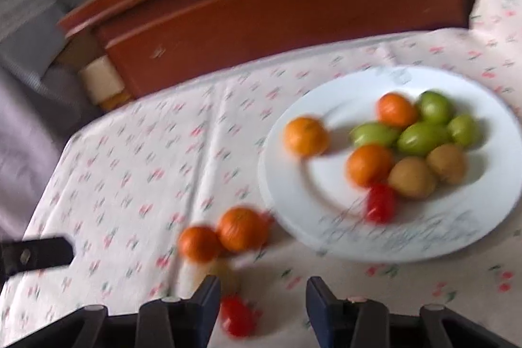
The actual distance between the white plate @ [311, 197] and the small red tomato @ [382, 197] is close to 2 in.
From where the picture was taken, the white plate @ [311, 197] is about 10 in away.
